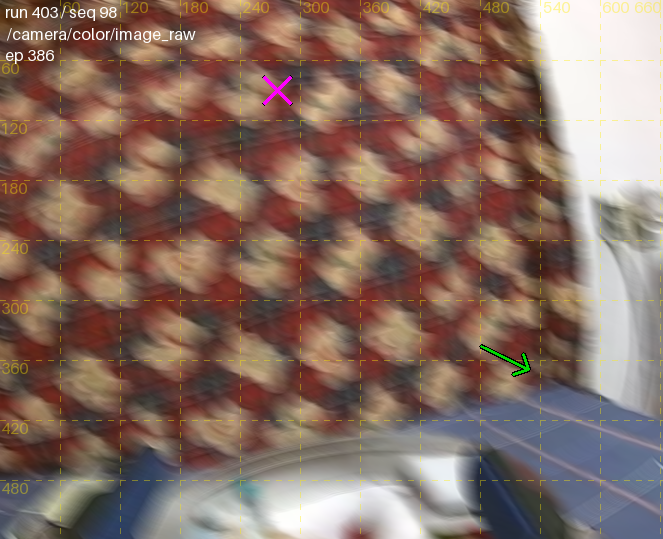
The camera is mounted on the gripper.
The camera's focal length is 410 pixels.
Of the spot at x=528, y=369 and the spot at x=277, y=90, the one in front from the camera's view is the spot at x=277, y=90.
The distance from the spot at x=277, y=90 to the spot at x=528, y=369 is 54.0 cm.
